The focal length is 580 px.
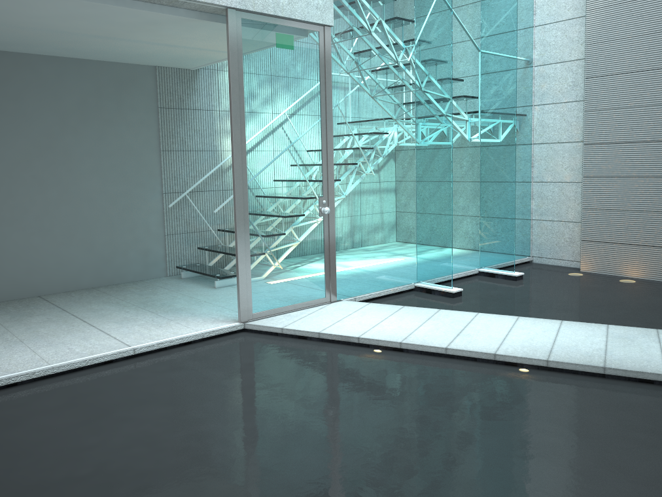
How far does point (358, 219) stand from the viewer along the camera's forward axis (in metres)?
4.55

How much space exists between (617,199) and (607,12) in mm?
1713

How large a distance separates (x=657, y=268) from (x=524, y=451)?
12.2 ft

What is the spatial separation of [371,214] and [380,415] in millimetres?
2294

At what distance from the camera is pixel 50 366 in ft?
10.3

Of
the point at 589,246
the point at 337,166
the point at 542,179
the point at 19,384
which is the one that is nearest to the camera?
the point at 19,384

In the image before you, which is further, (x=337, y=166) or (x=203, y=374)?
(x=337, y=166)

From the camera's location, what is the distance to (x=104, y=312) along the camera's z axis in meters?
4.29

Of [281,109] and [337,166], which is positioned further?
[337,166]

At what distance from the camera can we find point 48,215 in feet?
16.1

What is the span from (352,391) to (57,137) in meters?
3.56

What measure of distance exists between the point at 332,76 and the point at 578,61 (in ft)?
9.44

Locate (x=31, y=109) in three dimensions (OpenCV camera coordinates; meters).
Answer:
(-2.46, -1.15, 4.73)

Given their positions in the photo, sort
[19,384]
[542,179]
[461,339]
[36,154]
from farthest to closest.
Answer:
1. [542,179]
2. [36,154]
3. [461,339]
4. [19,384]

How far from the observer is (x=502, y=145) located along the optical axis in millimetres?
5348

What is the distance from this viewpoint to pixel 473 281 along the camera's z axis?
539 centimetres

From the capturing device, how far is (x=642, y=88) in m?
5.09

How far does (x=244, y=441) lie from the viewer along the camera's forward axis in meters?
2.37

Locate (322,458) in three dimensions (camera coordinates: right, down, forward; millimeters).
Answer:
(-31, 790, 2221)

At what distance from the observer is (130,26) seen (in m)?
3.87

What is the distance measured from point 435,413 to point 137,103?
409cm

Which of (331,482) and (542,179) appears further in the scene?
(542,179)

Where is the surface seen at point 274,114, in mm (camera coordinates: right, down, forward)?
(-387, -914, 3939)
